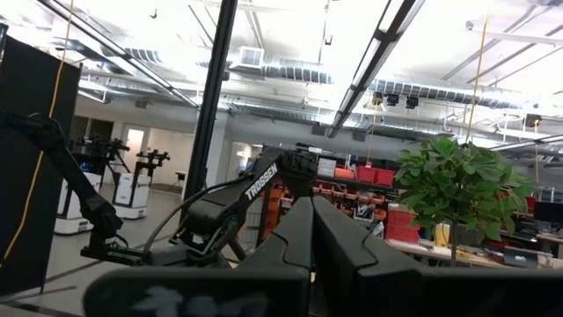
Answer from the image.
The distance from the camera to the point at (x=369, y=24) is 2.85 m.
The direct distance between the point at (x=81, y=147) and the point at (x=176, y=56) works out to 1.49 m.
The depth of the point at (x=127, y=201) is 3.45 m.
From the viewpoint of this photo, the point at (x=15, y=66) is 1.54 m away.
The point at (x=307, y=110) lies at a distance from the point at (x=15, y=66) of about 3.32 m.
